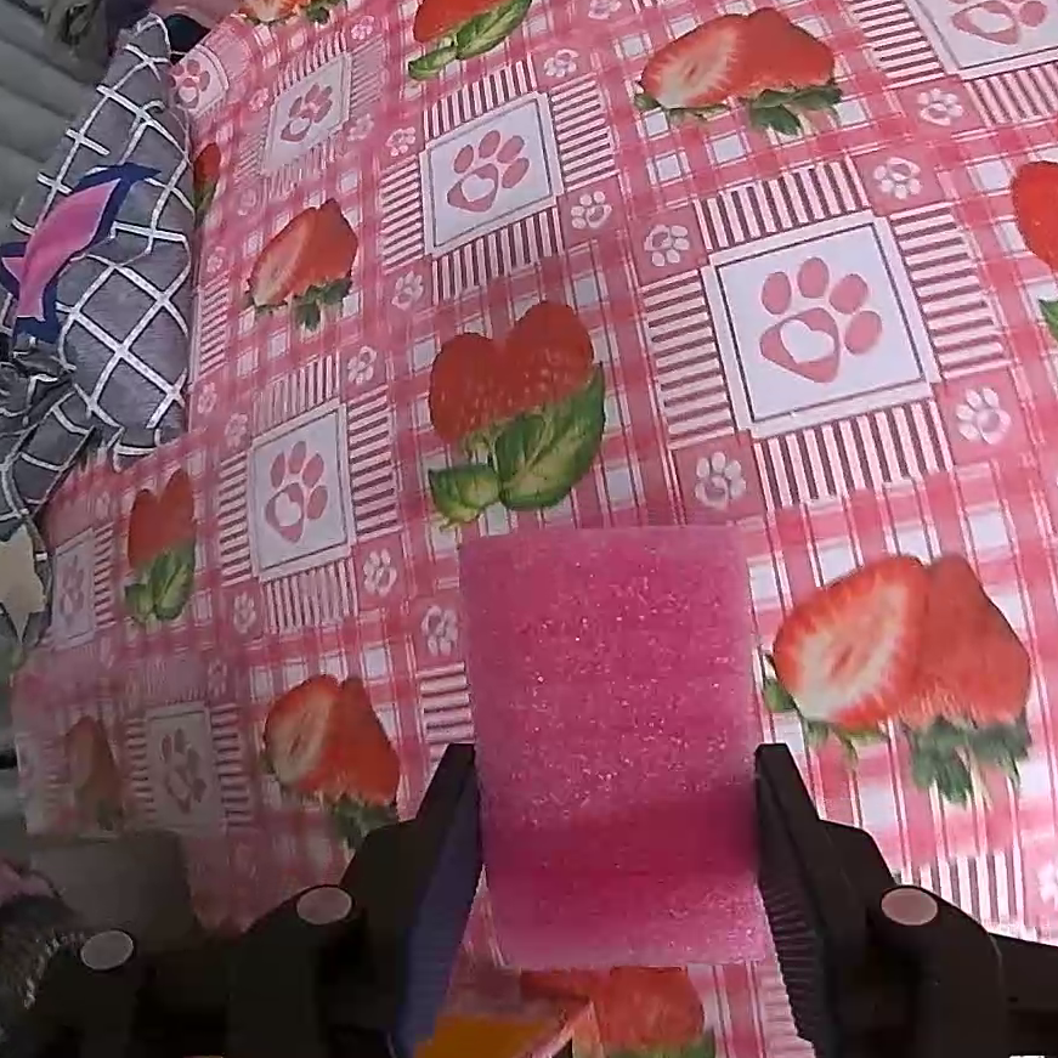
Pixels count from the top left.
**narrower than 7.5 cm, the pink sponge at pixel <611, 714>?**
Yes

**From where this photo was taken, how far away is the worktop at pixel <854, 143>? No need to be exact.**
Approximately 9 in

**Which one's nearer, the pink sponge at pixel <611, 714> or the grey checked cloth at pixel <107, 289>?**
The pink sponge

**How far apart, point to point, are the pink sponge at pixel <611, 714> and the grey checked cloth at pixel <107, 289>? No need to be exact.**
Approximately 16 in

